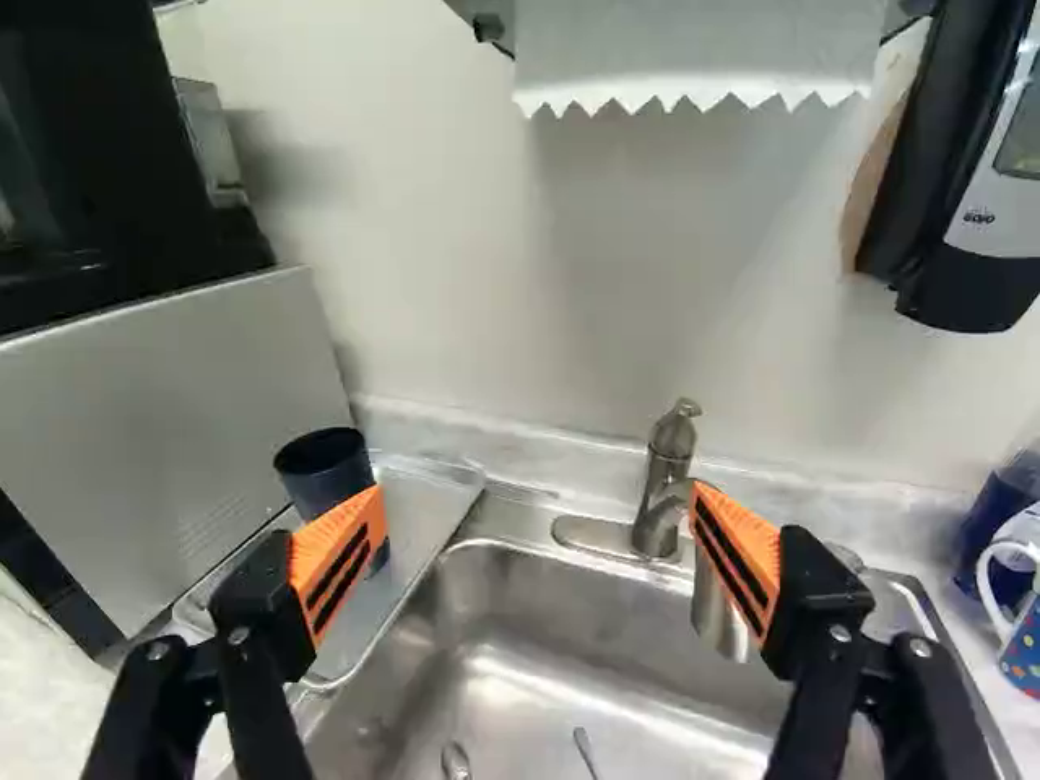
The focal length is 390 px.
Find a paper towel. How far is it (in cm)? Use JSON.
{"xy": [691, 49], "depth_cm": 20.8}
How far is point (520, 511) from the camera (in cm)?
56.1
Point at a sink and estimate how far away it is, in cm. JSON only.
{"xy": [537, 665], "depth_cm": 55.5}
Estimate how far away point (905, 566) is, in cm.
47.0
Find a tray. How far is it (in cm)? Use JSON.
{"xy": [428, 504], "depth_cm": 56.4}
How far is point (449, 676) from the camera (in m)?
0.538
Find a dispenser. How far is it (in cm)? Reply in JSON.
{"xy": [967, 244], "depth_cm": 28.2}
